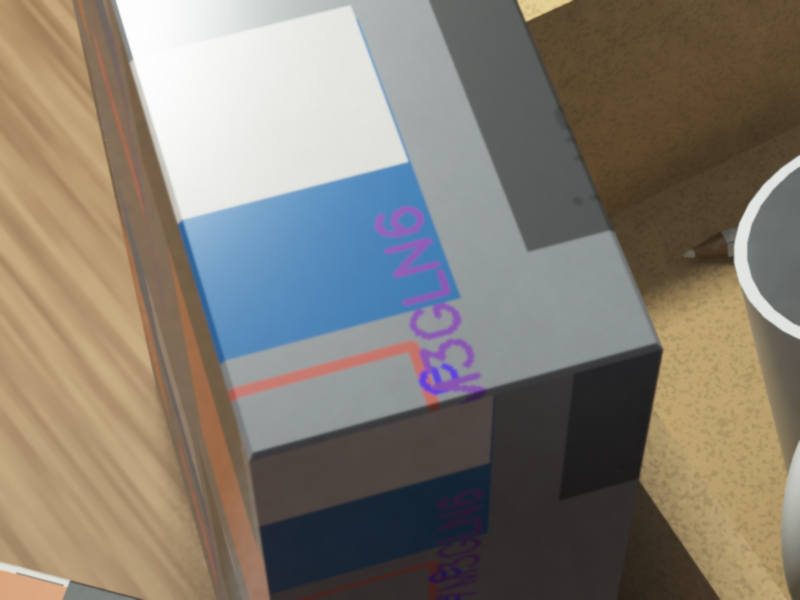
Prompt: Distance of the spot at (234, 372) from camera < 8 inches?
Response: nope

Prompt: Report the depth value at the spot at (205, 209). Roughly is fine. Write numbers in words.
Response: twelve inches

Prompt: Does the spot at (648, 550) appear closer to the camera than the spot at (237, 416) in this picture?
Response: nope

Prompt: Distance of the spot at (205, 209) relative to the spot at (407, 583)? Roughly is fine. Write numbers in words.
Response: three inches

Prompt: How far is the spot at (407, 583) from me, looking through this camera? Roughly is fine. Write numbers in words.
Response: thirteen inches

